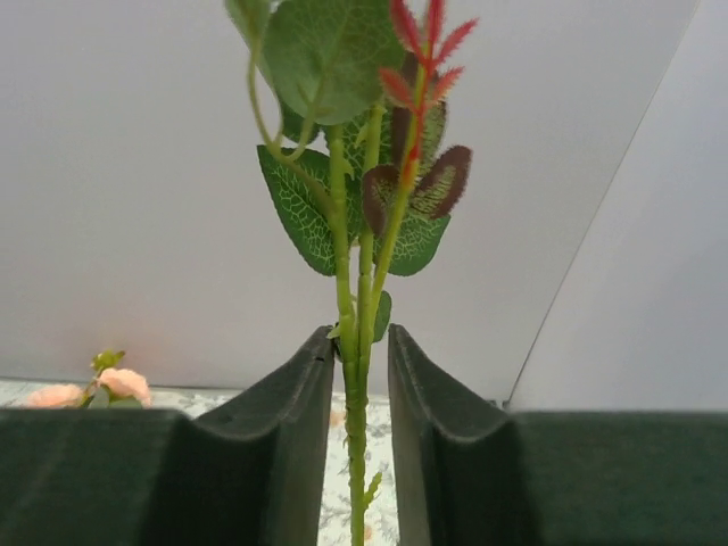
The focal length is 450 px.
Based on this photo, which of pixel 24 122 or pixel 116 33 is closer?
pixel 116 33

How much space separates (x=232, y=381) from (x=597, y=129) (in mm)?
565

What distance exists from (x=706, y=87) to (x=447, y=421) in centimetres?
50.4

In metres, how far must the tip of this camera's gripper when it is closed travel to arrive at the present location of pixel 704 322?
0.391

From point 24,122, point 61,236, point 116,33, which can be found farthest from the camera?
point 61,236

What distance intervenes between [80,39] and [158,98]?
0.081 m

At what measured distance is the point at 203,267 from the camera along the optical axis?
546 millimetres

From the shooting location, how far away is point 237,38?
427 mm

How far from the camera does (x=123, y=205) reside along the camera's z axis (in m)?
0.498

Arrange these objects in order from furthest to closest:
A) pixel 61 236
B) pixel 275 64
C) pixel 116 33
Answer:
pixel 61 236
pixel 116 33
pixel 275 64

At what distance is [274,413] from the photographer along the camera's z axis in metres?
0.077

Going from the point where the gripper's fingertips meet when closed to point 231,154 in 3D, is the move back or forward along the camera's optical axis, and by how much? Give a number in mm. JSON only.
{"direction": "forward", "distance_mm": 332}

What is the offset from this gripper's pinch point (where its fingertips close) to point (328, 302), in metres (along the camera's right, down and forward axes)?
(-0.046, 0.012, 0.438)

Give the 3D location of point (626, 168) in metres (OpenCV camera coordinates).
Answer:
(0.301, -0.125, 0.509)

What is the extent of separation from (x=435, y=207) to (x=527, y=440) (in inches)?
4.17

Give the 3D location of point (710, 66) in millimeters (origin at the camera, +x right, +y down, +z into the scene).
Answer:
(324, -198, 415)

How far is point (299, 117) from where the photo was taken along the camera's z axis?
113mm

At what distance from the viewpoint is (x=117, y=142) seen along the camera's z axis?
0.465 meters

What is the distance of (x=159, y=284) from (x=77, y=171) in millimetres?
155

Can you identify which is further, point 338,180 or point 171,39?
point 171,39

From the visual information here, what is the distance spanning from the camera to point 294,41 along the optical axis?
101mm

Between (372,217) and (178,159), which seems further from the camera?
(178,159)

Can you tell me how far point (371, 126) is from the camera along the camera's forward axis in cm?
11.2

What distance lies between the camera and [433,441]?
5.9cm

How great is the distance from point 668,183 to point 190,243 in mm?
524

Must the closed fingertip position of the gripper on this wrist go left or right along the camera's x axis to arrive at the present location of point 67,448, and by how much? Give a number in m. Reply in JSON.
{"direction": "left", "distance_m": 0.020}

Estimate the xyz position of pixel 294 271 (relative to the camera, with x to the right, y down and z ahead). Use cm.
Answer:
(-8.8, -0.8, 55.9)
